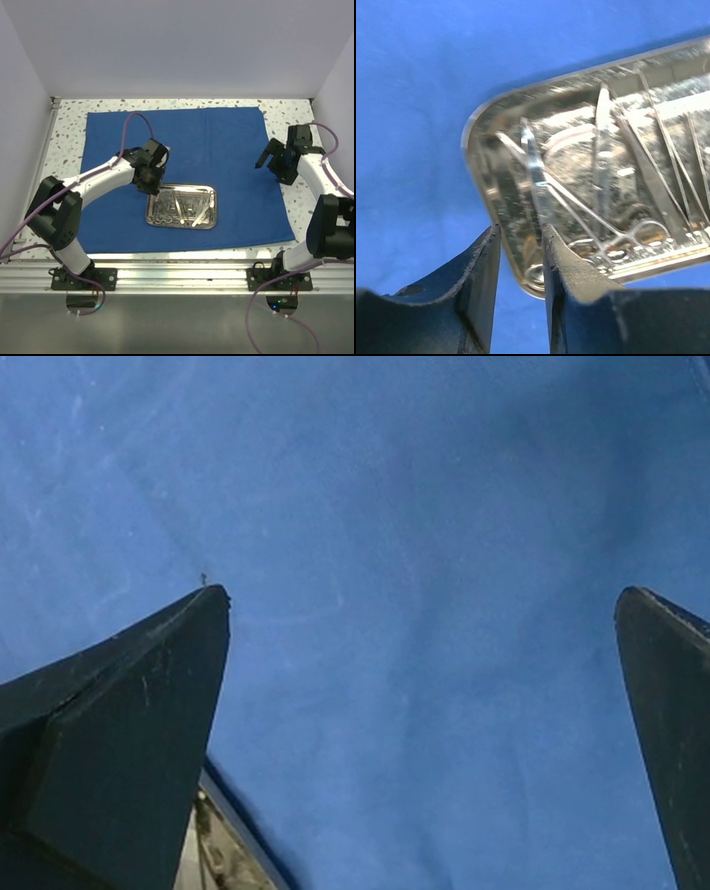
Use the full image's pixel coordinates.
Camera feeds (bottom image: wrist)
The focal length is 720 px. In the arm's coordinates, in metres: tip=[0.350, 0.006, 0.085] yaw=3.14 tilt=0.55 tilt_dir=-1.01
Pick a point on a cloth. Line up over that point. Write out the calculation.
Cloth: pixel (378, 396)
Going straight down, the gripper lands at: (502, 478)
Gap right in the image ≈ -0.038 m
Gap up in the image ≈ 0.022 m
Image right, in the arm's axes = (cos(yaw), sin(yaw)) = (cos(3.14), sin(3.14)) = (-1.000, 0.002)
Image up, in the arm's axes = (-sin(yaw), cos(yaw)) = (-0.002, -1.000)
Move = gap right · image right + gap up · image up = -0.038 · (-1.000, 0.002) + 0.022 · (-0.002, -1.000) = (0.038, -0.022) m
New position = tip + move = (0.350, 0.006) + (0.038, -0.022) = (0.388, -0.016) m
Distance to move = √(0.038² + (-0.022)²) = 0.044 m
Already lined up (within 0.02 m)? 0.044 ≥ 0.02, so no
